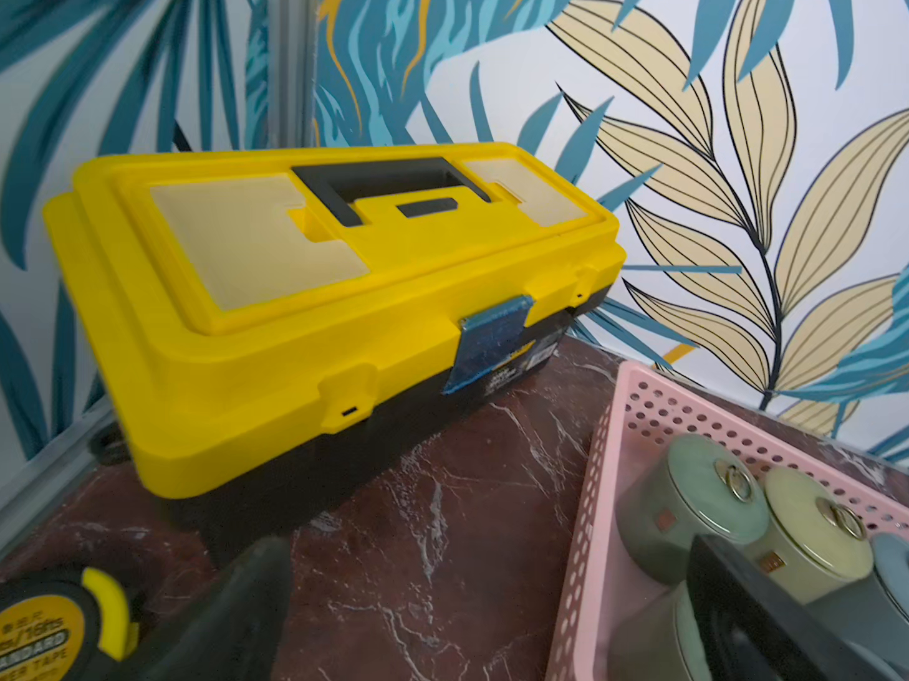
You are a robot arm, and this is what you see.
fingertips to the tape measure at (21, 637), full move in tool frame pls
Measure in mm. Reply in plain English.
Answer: The TCP reaches the tape measure at (21, 637) after a tool-frame translation of 209 mm left, 116 mm down and 44 mm forward.
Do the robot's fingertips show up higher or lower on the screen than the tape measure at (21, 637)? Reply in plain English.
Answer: In the image, the robot's fingertips appear higher than the tape measure at (21, 637).
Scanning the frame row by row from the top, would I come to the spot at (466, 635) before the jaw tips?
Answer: No.
